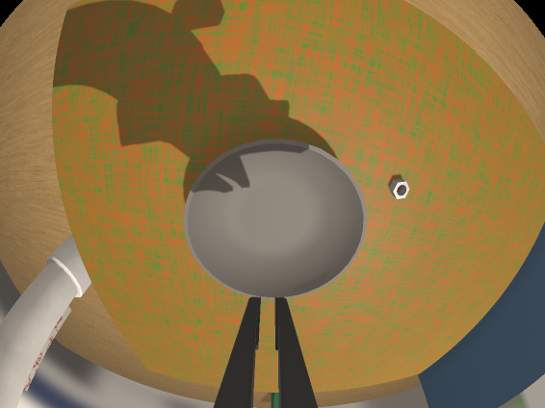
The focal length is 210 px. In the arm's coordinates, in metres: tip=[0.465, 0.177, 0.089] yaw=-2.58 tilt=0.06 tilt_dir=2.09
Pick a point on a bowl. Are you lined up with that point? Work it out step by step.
Bowl: pixel (275, 218)
Going straight down, the gripper lands at: (269, 224)
Offset right in the image: about 0.005 m
Offset up in the image: about 0.006 m
Image right, in the arm's axes = (cos(yaw), sin(yaw)) = (cos(-2.58), sin(-2.58)) = (-0.846, -0.533)
Image up, in the arm's axes = (-sin(yaw), cos(yaw)) = (0.533, -0.846)
Move = offset right * image right + offset up * image up = 0.005 * (-0.846, -0.533) + 0.006 * (0.533, -0.846) = (-0.001, -0.008) m
New position = tip + move = (0.465, 0.177) + (-0.001, -0.008) = (0.464, 0.169) m
Length of the move = sqrt((-0.001)^2 + (-0.008)^2) = 0.008 m
Lined up (within 0.02 m)? 0.008 < 0.02, so yes
